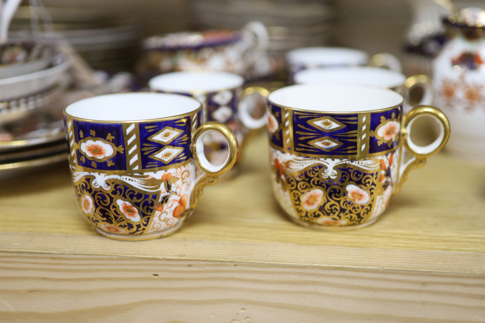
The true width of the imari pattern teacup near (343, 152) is 0.08m.
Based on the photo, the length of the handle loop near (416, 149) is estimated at 0.04m.
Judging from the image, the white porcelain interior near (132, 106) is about 0.07m long.
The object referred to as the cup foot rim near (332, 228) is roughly 0.04m long.
